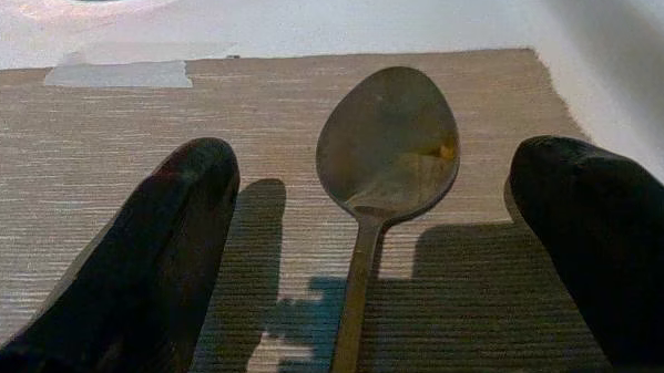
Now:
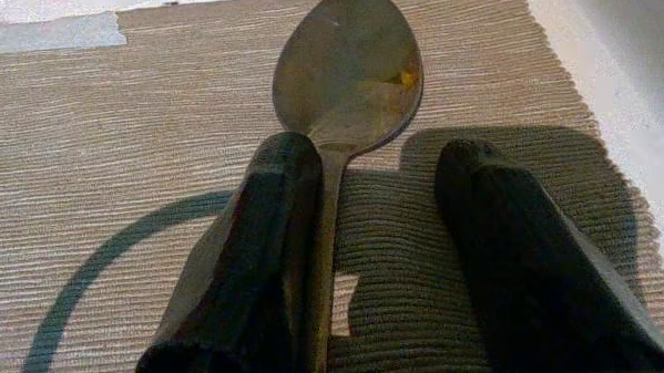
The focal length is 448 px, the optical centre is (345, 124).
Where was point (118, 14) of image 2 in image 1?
[186, 63]
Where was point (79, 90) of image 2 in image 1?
[149, 121]
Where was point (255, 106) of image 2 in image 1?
[306, 148]
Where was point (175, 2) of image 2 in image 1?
[237, 56]
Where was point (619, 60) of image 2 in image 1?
[634, 129]
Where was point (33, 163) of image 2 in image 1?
[105, 178]
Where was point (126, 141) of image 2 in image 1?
hidden
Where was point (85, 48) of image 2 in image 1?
[156, 88]
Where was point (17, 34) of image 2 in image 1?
[98, 73]
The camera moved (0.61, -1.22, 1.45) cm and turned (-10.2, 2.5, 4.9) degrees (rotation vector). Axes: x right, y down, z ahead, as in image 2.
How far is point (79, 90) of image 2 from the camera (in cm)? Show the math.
Same point in image 1: (149, 121)
Lens distortion: small
With the camera's turn undone = (149, 121) rotated by (10.2, -2.5, -4.9) degrees = (119, 58)
Shift in x = 119 - 79 = 40 px
Pixels from centre = 119 - 345 = -226 px
Depth = (focal length · move right - pixels from centre · move ahead) / shift = (448 · 0.61 - (-226) · 1.45) / 40 = (273.28 - (-327.7)) / 40 = 600.98 / 40 = 15.0 cm
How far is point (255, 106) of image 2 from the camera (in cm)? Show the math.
Same point in image 1: (306, 148)
Lens distortion: small
With the camera's turn undone = (306, 148) rotated by (10.2, -2.5, -4.9) degrees = (285, 72)
Shift in y = 72 - 106 = -34 px
Pixels from centre = 72 - 124 = -52 px
Depth = (focal length · move down - pixels from centre · move ahead) / shift = (448 · (-1.22) - (-52) · 1.45) / (-34) = (-546.56 - (-75.4)) / (-34) = -471.16 / (-34) = 13.9 cm
